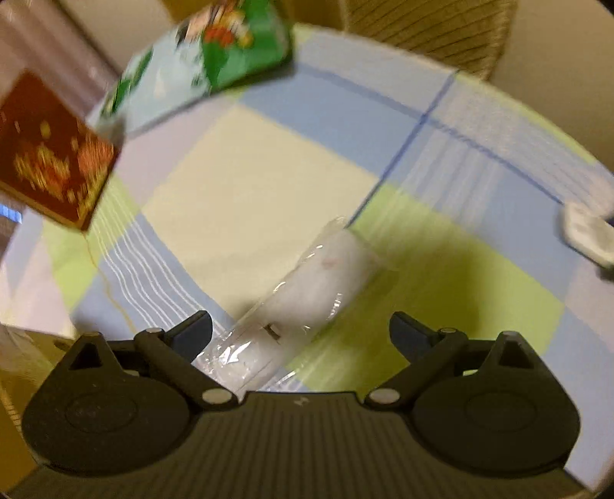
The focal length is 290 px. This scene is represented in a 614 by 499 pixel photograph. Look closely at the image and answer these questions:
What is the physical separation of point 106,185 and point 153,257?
135 millimetres

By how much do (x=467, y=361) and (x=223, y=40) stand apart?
31.5 centimetres

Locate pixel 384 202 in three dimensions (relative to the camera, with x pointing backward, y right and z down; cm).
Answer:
(-19.5, 5.9, -3.0)

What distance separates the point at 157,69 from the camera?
0.257 meters

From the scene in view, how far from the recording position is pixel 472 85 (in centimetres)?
21.3

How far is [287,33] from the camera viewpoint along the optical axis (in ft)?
0.927

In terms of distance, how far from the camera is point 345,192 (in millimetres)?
205

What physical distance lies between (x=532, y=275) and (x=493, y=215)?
53 millimetres

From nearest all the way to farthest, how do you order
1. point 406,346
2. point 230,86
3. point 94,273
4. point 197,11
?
point 406,346 → point 94,273 → point 230,86 → point 197,11

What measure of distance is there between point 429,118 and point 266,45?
16.7 cm

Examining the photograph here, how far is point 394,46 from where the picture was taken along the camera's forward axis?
1.974 feet

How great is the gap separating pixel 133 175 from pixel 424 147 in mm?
283

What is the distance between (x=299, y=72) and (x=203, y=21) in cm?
12.8

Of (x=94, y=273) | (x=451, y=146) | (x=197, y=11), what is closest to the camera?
(x=451, y=146)

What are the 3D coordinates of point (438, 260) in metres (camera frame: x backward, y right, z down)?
(-0.173, 0.091, 0.011)

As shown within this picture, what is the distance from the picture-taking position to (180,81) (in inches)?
10.02

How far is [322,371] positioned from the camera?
16.7 centimetres

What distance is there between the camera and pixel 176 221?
22.9 cm

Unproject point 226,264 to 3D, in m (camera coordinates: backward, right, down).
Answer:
(-0.206, -0.054, 0.015)

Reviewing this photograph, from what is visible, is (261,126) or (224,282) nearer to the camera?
(224,282)

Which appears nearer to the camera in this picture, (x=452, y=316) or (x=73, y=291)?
(x=452, y=316)

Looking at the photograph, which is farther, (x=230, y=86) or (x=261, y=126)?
(x=230, y=86)

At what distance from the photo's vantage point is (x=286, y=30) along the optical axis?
0.283m
